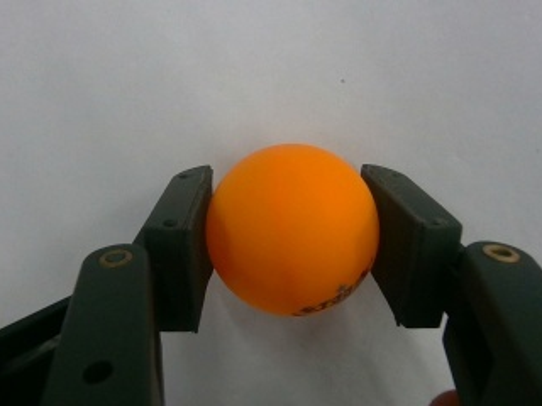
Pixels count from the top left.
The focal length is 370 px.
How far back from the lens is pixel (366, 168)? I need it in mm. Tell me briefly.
Maybe 105 mm.
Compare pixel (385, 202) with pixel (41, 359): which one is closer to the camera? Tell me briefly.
It looks like pixel (41, 359) is nearer.
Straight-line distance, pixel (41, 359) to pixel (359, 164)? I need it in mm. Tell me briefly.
About 89 mm apart.
